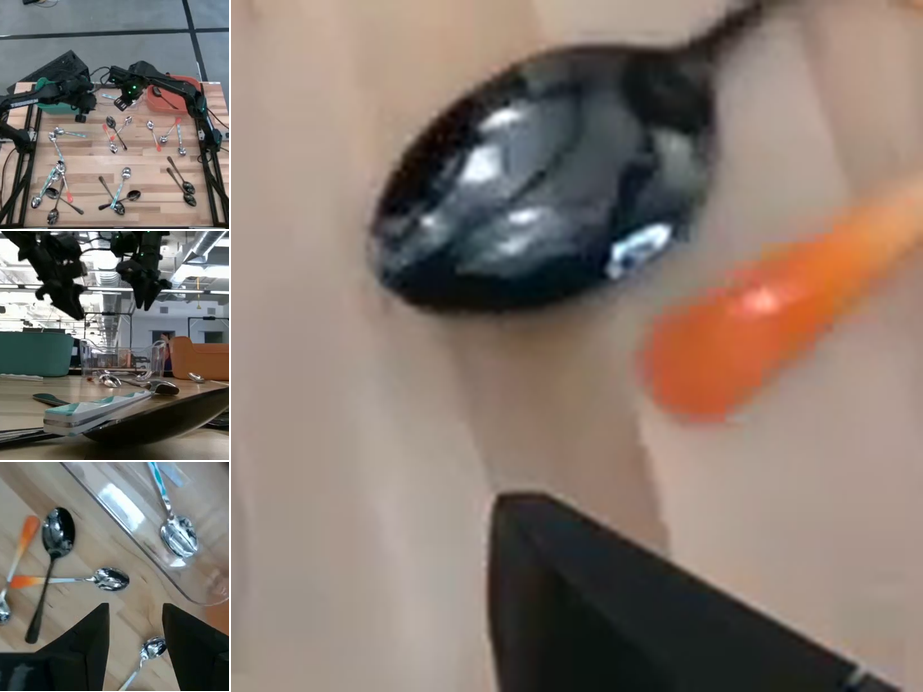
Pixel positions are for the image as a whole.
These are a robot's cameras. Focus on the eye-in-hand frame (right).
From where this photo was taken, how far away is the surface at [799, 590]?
Looks like 0.256 m.

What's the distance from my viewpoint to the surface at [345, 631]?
That's 0.260 m.

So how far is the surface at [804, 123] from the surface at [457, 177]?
Close to 0.064 m.

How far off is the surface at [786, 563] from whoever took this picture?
It's about 0.257 m away.

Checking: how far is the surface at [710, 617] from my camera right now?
About 0.089 m.

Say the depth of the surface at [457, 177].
Its depth is about 0.244 m.

